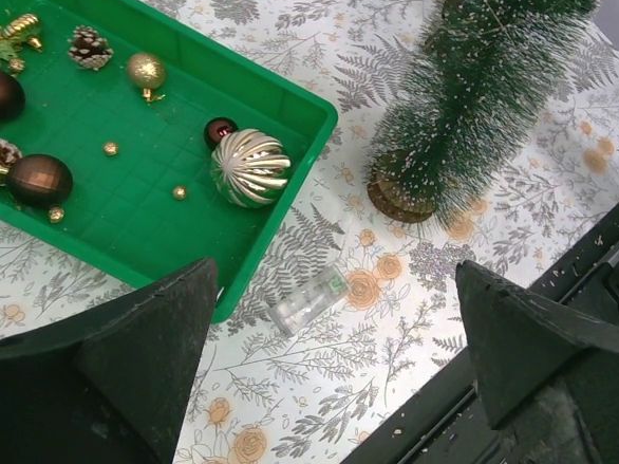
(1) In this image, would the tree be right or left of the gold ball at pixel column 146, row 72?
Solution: right
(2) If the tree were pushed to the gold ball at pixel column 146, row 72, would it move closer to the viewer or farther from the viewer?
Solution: farther
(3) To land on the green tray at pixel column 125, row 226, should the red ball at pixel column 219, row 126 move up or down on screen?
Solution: down
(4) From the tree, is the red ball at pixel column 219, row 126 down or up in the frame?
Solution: down
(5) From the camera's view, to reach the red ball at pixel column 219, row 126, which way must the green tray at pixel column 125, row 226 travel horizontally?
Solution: right
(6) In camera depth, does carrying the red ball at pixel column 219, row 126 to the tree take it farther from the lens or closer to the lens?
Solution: closer
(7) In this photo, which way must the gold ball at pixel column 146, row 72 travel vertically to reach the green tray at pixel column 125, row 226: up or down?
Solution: down
